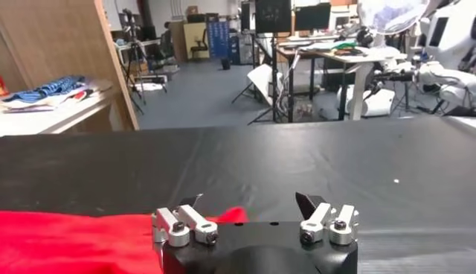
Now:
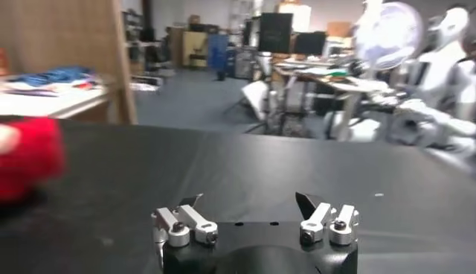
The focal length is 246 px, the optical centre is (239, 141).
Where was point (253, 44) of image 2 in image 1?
[252, 27]
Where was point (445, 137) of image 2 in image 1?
[472, 98]
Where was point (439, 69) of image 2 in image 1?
[459, 24]
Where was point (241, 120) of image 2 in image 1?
[249, 107]
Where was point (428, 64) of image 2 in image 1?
[447, 19]
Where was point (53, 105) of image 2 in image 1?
[50, 119]
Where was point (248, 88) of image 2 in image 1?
[252, 74]
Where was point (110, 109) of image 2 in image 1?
[111, 114]
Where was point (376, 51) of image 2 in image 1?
[385, 14]
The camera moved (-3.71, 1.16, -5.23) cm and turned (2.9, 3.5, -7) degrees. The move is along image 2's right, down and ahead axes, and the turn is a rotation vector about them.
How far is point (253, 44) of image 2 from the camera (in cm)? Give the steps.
In image 1: (252, 27)
Lens distortion: small
Without the rotation = (252, 27) rotated by (-2.9, -3.5, 7) degrees = (250, 44)
Disparity in x = 250 - 253 = -3 px, too small to triangulate
Estimated depth ≈ 292.7 cm
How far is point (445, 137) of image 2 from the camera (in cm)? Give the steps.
In image 1: (472, 98)
Lens distortion: small
Without the rotation = (472, 98) rotated by (-2.9, -3.5, 7) degrees = (447, 139)
Disparity in x = 447 - 445 = 2 px, too small to triangulate
Estimated depth ≈ 157.0 cm
